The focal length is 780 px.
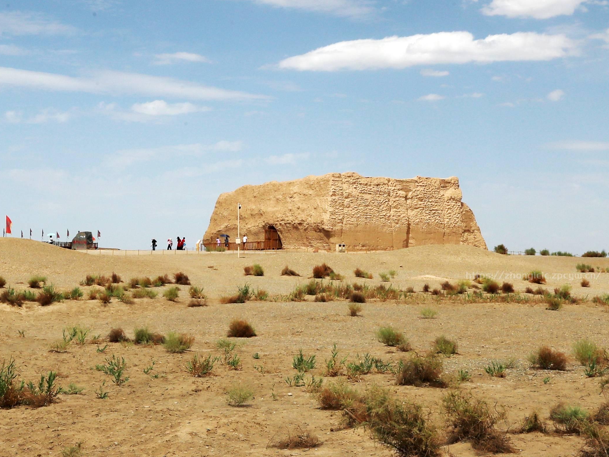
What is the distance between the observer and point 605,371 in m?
12.0

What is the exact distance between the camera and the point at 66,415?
1068 centimetres

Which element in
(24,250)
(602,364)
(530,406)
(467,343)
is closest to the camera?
(530,406)

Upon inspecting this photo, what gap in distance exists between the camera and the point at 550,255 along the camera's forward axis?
62.6 metres

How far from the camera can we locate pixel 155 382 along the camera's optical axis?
1287 centimetres

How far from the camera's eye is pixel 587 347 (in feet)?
45.5

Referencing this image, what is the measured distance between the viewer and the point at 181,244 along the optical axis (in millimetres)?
60935

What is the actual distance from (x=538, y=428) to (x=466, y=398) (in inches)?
41.3

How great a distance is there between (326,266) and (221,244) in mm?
22644

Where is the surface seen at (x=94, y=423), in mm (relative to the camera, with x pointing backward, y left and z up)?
(-10272, 2686, -2472)

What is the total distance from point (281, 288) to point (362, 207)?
1037 inches

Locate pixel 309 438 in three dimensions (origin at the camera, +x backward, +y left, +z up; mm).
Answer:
(-9147, -61, -2371)

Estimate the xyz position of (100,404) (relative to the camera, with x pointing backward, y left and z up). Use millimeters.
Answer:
(-11333, 2884, -2471)

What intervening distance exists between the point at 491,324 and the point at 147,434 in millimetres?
12401

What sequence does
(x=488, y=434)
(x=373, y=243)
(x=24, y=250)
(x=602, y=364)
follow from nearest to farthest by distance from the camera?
(x=488, y=434) < (x=602, y=364) < (x=24, y=250) < (x=373, y=243)

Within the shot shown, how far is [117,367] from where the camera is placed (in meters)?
13.7

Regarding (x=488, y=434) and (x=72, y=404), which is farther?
(x=72, y=404)

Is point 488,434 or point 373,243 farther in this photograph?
point 373,243

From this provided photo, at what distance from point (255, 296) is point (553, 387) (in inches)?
640

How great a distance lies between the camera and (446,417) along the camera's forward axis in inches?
372

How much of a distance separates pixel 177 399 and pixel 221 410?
3.64 ft

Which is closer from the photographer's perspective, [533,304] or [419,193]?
[533,304]

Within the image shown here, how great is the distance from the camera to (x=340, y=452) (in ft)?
28.9
